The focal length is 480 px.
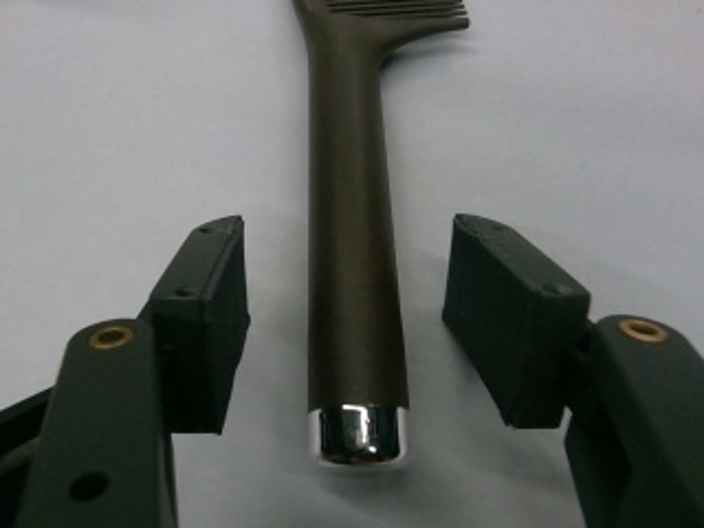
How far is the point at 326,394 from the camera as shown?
0.080 metres

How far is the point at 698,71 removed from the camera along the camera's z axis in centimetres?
12.8

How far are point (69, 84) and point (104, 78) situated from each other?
0.041 feet

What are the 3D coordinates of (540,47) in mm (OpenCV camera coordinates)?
(52, -60, 136)

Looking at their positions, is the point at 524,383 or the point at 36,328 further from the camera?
the point at 36,328

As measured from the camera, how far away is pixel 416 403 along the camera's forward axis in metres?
0.099

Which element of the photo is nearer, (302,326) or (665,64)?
(302,326)

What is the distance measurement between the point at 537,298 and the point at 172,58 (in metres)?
0.137

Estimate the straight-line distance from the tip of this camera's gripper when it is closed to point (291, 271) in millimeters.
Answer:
16

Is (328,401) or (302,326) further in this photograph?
(302,326)

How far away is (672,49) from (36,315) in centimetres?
17.9

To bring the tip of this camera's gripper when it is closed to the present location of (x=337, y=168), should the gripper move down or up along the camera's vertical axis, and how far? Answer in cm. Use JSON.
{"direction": "up", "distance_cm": 2.8}

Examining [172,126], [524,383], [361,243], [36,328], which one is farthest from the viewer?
[172,126]

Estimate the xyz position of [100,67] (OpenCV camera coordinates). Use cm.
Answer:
(-8.3, -6.5, 15.0)

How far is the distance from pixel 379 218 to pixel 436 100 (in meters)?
0.056

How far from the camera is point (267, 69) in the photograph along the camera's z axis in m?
0.143

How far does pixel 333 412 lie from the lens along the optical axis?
7.9 centimetres

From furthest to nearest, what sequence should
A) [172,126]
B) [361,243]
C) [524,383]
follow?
[172,126], [361,243], [524,383]

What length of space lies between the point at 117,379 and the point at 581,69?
13.4 centimetres

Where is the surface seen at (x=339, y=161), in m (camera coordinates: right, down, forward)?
(-0.003, -0.021, 0.097)

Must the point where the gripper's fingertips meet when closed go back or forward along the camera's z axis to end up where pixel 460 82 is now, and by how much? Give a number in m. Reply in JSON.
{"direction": "forward", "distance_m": 0.021}

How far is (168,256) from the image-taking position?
0.392 feet

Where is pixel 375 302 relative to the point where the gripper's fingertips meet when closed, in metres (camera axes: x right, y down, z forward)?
(0.004, -0.002, -0.028)

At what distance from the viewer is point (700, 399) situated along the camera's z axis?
5.2cm

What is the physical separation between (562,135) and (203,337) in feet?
0.336

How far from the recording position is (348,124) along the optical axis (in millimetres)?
103

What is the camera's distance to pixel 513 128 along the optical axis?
0.412 ft
